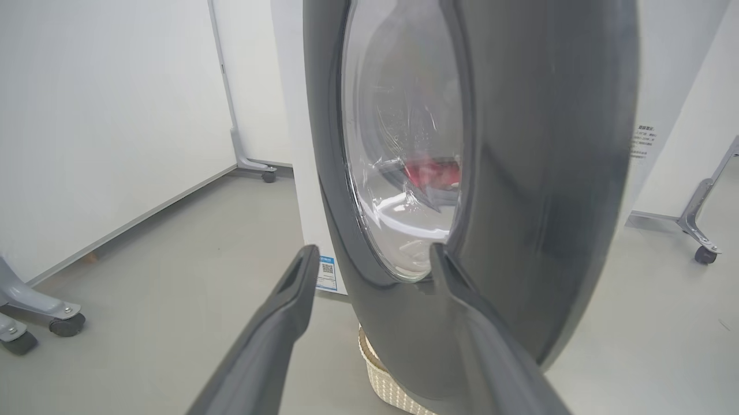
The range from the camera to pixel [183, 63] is 836 mm.
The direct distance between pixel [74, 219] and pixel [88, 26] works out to 461 mm.
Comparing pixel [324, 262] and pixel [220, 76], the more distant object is pixel [220, 76].
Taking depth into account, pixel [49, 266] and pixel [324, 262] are 677 mm apart.
